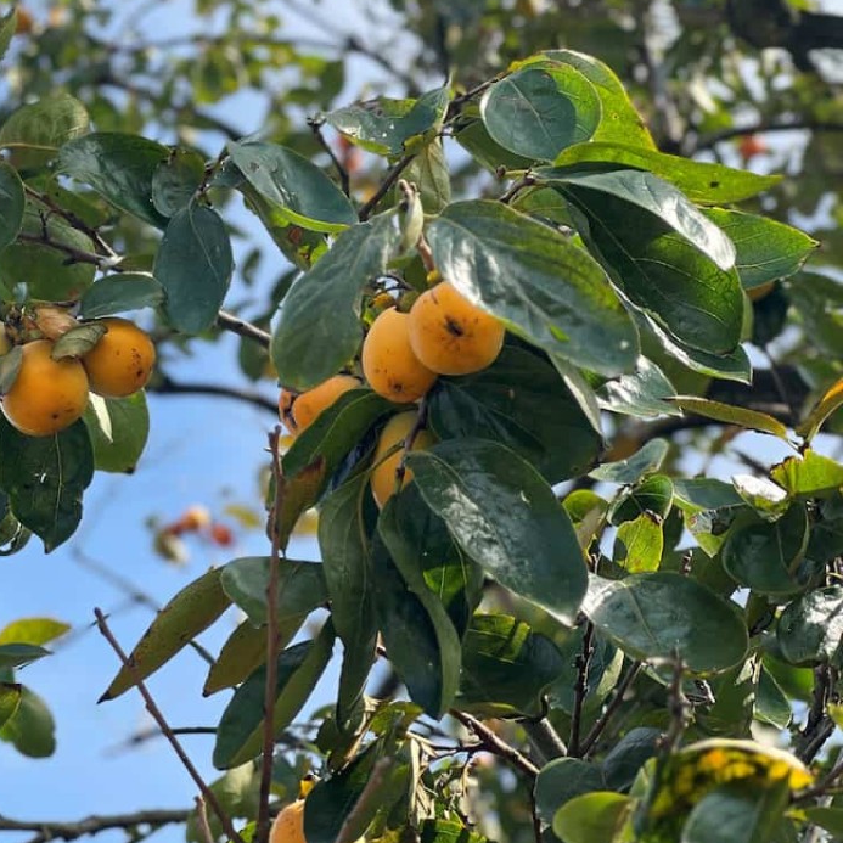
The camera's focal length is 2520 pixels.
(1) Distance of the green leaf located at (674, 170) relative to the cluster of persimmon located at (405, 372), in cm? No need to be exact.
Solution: 22 cm
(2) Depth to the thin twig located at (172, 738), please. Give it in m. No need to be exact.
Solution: 1.46 m
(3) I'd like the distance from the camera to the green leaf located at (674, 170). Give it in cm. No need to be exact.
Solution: 150 cm
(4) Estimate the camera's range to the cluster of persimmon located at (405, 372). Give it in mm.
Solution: 1415 mm
